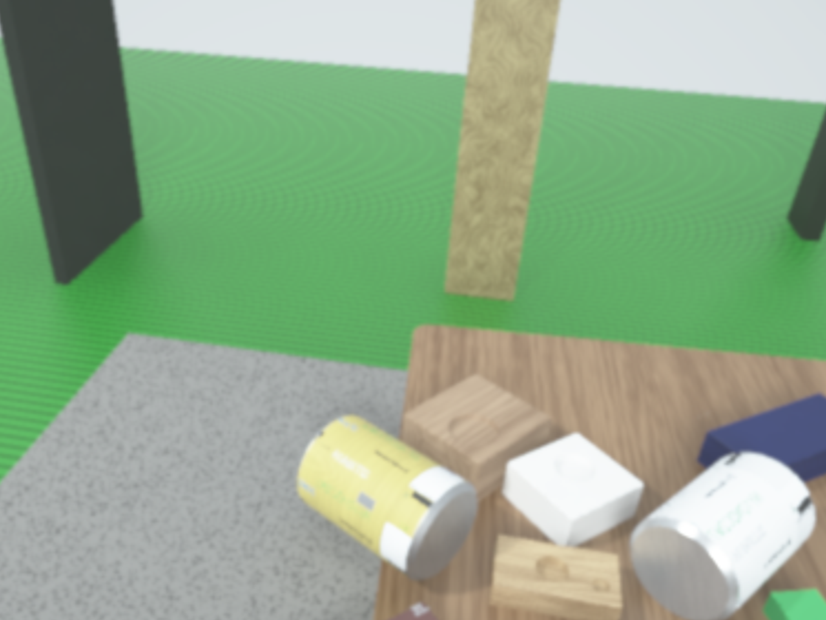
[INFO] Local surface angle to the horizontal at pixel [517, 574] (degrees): 1
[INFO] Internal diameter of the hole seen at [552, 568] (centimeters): 2.2
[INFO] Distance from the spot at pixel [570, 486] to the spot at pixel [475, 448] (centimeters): 7.4
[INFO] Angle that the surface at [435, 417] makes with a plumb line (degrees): 89
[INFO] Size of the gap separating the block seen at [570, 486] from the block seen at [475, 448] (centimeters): 0.7
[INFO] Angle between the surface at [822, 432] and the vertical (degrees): 90
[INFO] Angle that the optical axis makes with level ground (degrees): 30
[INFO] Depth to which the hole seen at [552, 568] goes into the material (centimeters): 0.7
